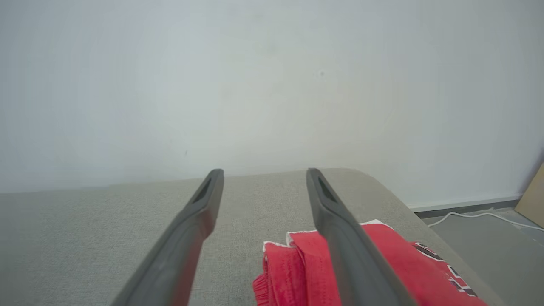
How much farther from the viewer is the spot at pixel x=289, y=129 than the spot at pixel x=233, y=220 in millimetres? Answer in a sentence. My estimate is 267 mm.
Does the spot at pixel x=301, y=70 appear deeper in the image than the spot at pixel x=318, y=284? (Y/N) Y
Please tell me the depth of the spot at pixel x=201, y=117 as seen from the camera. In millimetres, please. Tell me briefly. 539 mm or so.
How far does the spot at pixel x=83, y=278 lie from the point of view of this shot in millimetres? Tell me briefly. Maybe 223 mm.
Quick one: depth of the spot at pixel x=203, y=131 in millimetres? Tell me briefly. 555 mm from the camera.
